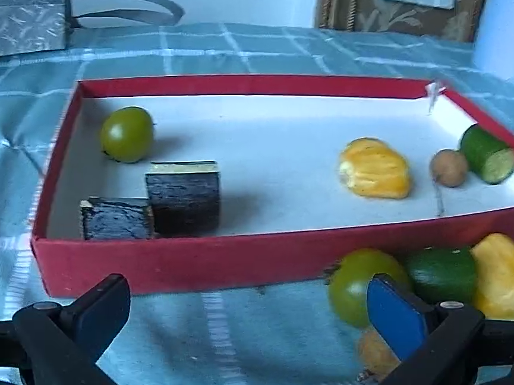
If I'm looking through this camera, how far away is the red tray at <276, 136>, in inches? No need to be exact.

Approximately 13 inches.

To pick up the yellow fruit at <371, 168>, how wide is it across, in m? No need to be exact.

Approximately 0.04 meters.

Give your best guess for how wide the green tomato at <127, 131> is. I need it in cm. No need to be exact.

Approximately 3 centimeters.

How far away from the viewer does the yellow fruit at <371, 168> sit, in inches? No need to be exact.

Approximately 10 inches.

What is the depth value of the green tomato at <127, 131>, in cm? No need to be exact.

Approximately 26 centimeters.

